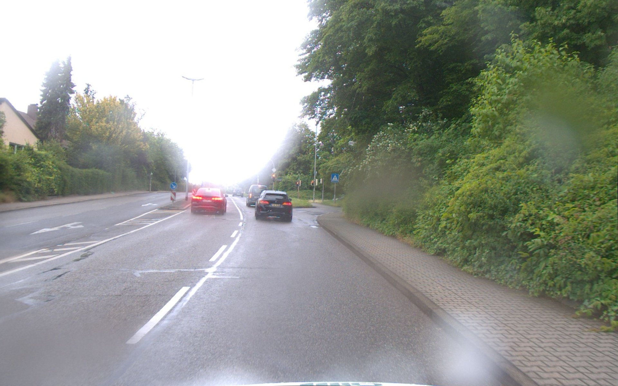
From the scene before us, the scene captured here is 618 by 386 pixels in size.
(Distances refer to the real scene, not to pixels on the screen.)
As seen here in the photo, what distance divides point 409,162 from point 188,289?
14.4m

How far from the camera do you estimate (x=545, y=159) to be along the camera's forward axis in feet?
27.6

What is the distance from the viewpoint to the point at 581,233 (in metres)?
6.59

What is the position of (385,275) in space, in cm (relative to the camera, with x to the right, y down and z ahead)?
(130, 149, 954)

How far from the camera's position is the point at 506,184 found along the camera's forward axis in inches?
346

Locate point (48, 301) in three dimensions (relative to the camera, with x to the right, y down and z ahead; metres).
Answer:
(-3.59, 1.44, 7.02)

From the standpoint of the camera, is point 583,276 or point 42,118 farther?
point 42,118

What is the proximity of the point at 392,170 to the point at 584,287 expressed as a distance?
14.4 meters

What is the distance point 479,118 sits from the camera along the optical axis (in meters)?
12.0

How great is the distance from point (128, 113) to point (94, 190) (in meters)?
15.7

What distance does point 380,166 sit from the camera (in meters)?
21.0

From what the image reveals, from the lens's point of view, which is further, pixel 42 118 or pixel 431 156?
pixel 42 118

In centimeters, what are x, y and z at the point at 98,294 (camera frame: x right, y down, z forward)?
(-308, 144, 744)

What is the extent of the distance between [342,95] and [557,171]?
66.1ft

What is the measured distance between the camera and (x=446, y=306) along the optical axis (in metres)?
6.63

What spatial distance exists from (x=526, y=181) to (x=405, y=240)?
7.31 meters

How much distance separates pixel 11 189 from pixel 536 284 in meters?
31.4

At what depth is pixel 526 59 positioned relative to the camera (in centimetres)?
1181

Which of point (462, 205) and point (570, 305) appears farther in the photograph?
point (462, 205)

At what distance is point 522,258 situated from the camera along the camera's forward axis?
8.27 metres

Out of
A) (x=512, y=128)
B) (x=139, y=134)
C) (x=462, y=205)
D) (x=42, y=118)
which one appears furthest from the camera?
(x=139, y=134)

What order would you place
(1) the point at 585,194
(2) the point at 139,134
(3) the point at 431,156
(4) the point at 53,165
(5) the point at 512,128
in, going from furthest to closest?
(2) the point at 139,134, (4) the point at 53,165, (3) the point at 431,156, (5) the point at 512,128, (1) the point at 585,194

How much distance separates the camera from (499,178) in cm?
900
